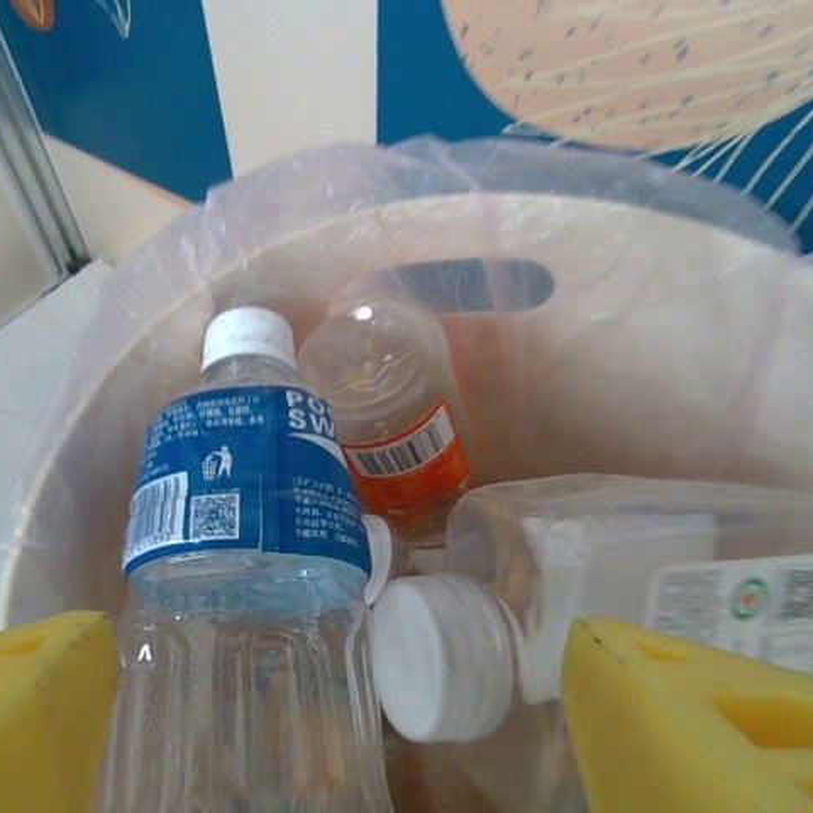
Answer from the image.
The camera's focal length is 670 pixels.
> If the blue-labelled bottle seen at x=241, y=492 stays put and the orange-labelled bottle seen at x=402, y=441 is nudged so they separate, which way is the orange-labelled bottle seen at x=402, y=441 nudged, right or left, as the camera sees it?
right
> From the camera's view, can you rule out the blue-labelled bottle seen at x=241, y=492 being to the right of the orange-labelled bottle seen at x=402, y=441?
yes
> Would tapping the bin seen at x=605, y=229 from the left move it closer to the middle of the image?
no
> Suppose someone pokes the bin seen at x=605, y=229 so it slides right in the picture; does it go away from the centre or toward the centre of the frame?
away from the centre
